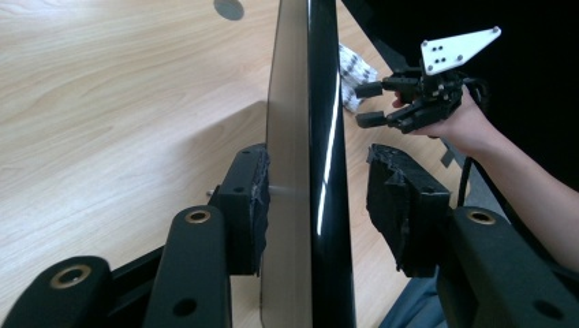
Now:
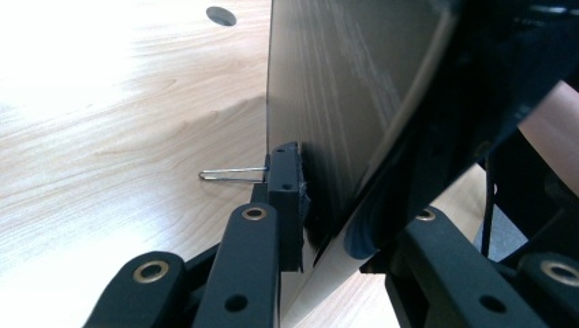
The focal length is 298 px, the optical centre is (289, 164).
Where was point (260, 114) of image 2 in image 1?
[262, 125]
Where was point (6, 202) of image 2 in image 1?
[54, 228]
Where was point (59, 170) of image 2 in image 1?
[91, 195]
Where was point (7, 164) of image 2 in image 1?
[49, 193]
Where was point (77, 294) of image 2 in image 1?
hidden
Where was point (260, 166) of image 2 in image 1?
hidden
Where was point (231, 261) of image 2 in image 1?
on the gripper
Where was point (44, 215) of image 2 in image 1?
[85, 237]
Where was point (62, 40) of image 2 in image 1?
[76, 55]
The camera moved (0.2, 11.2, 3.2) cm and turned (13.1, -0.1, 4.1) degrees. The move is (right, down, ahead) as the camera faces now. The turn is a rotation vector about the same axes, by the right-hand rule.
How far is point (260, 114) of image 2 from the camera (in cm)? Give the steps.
Match in image 1: (262, 125)
Lens distortion: small
With the camera's turn undone = (262, 125) rotated by (-13.1, 0.1, -4.1) degrees = (262, 195)
Disparity in y = 195 - 114 = 81 px
Pixels from centre = 195 - 164 = 31 px
Depth = (focal length * move down - pixels from centre * move ahead) / disparity = (298 * 11.2 - 31 * 3.2) / 81 = (3337.6 - 99.2) / 81 = 3238.4 / 81 = 40.0 cm
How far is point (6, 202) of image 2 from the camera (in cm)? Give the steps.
Match in image 1: (54, 228)
Lens distortion: small
With the camera's turn undone = (54, 228) rotated by (-13.1, 0.1, -4.1) degrees = (42, 323)
Disparity in y = 323 - 202 = 121 px
Pixels from centre = 323 - 164 = 159 px
Depth = (focal length * move down - pixels from centre * move ahead) / disparity = (298 * 11.2 - 159 * 3.2) / 121 = (3337.6 - 508.8) / 121 = 2828.8 / 121 = 23.4 cm
